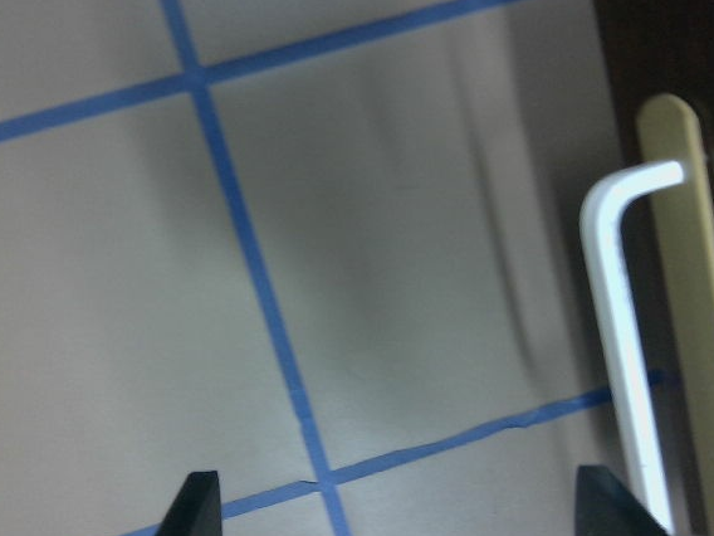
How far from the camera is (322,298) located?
13.43 inches

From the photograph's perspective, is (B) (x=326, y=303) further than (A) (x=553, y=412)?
No

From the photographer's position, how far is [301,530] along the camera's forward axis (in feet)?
1.174

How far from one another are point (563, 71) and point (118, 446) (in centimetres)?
33.9

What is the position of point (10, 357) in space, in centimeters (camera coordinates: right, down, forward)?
(-19.7, 5.1, 32.9)

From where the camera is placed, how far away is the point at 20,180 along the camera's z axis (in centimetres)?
31.6

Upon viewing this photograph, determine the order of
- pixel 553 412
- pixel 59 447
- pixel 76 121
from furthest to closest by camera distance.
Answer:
pixel 553 412
pixel 59 447
pixel 76 121

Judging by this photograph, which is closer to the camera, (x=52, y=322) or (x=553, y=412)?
(x=52, y=322)

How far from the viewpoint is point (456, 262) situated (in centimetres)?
34.6

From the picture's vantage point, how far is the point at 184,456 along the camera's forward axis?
1.134 ft

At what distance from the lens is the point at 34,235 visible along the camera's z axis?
12.64 inches

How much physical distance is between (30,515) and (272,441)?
0.149m

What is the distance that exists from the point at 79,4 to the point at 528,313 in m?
0.306

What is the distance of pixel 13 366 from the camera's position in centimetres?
32.9

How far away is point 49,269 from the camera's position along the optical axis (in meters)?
0.324

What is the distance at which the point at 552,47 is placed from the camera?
33.5cm

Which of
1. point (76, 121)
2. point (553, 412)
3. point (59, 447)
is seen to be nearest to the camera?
point (76, 121)

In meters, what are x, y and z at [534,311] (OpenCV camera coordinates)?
(0.108, 0.026, 0.355)

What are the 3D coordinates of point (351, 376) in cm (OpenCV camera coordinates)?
(-0.3, 6.5, 34.9)

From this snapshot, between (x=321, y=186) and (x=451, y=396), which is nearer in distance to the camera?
(x=321, y=186)

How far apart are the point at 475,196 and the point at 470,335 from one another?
8.3 centimetres

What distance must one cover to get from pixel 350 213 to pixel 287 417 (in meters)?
0.127

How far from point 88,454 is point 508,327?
0.261 metres
